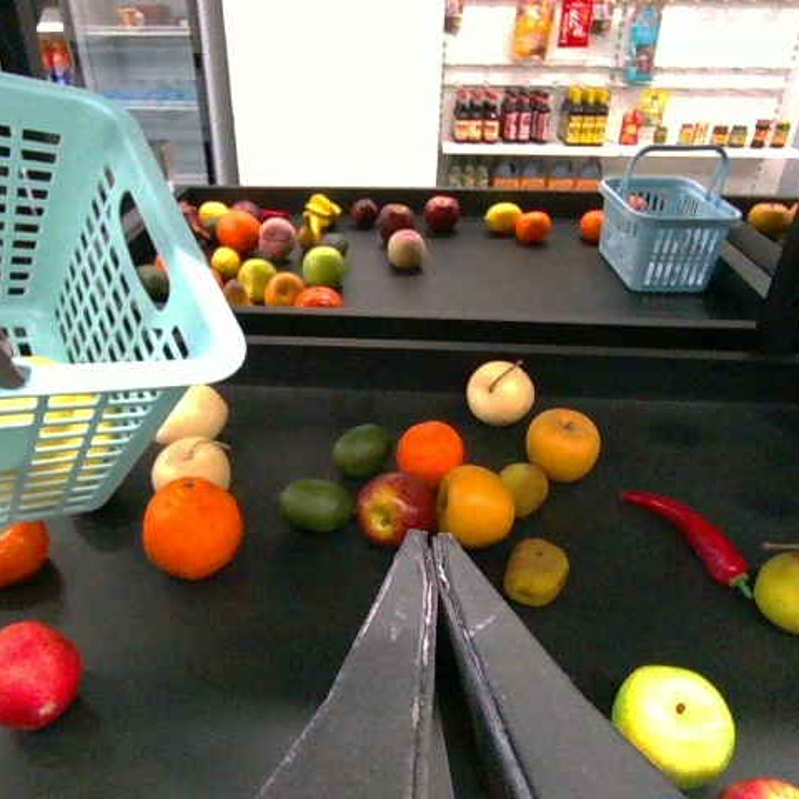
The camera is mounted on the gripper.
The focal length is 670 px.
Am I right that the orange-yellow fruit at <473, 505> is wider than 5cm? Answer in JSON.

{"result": true}

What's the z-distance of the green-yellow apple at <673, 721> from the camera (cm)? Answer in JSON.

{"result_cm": 47}

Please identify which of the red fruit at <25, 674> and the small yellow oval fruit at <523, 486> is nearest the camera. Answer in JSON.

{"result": "red fruit"}

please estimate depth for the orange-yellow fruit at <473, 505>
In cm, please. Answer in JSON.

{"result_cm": 68}

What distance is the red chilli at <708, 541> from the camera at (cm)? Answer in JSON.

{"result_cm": 69}

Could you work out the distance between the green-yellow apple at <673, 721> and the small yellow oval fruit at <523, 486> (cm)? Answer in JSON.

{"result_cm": 30}

